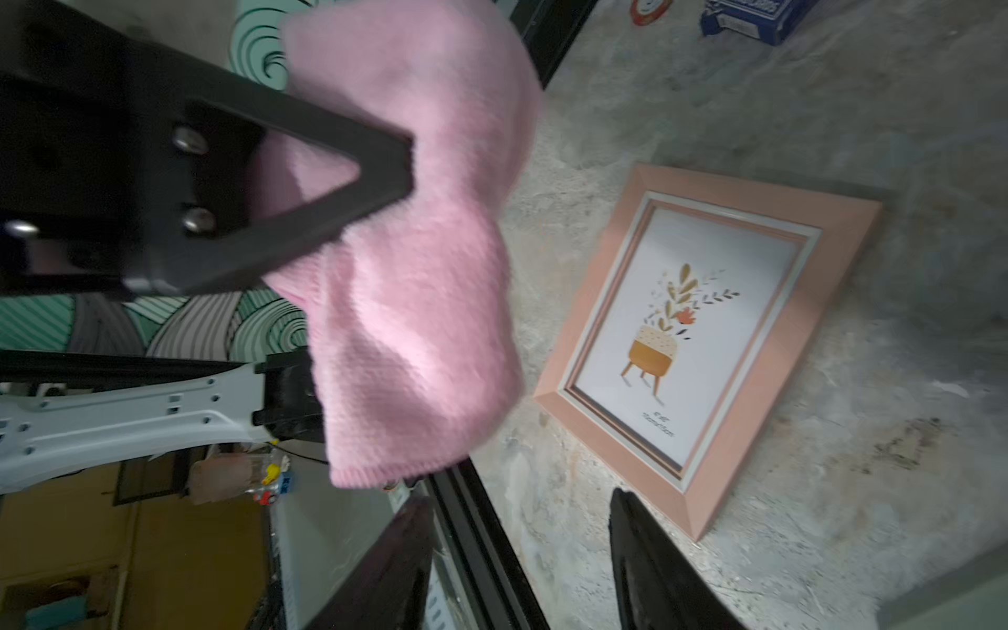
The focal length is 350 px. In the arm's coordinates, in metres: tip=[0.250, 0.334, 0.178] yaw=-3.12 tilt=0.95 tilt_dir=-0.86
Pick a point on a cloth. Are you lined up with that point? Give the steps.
Cloth: at (415, 272)
Spot straight below the gripper: (692, 449)
Gap right in the picture ≈ -0.007 m
Gap up in the picture ≈ 0.058 m
Picture right, in the arm's axes = (cos(yaw), sin(yaw)) = (cos(-3.12), sin(-3.12)) = (-1.000, -0.022)
Picture up, in the arm's axes = (-sin(yaw), cos(yaw)) = (0.022, -1.000)
Move = gap right * picture right + gap up * picture up = -0.007 * (-1.000, -0.022) + 0.058 * (0.022, -1.000) = (0.008, -0.058) m
Goal = tip + move = (0.250, 0.334) + (0.008, -0.058) = (0.258, 0.276) m
Length of the move = sqrt(0.008^2 + (-0.058)^2) = 0.059 m
Lined up (within 0.02 m)? 0.059 >= 0.02, so no
